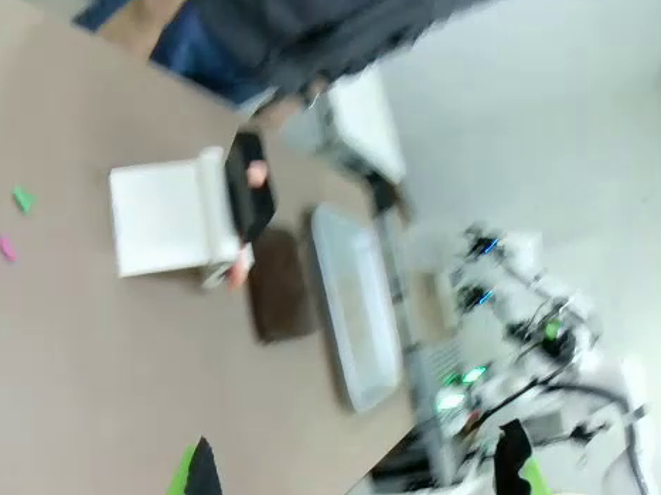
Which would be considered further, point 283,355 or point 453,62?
point 453,62

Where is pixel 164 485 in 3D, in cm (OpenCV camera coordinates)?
(-14.9, 21.3, 41.1)

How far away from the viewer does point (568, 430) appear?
269.2 centimetres

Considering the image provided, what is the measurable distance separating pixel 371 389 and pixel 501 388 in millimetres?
1296

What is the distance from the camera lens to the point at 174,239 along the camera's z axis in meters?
0.46

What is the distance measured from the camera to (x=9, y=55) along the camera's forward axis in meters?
0.37

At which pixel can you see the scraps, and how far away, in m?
[6, 246], 0.330 m

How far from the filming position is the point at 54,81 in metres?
0.41

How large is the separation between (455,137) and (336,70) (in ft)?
11.09

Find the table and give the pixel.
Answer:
(33, 359)

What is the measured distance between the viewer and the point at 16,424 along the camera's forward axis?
29.6 centimetres

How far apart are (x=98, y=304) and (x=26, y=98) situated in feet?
0.64

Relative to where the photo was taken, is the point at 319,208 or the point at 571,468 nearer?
the point at 319,208

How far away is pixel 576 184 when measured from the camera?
3558 mm

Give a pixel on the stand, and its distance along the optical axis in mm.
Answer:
[160,217], 463 mm

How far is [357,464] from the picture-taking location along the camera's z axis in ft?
2.62

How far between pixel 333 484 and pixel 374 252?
0.55 m

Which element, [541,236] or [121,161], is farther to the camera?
[541,236]

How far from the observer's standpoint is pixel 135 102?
0.52 metres

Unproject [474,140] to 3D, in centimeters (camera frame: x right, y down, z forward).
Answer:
(114.4, -85.5, 392.3)
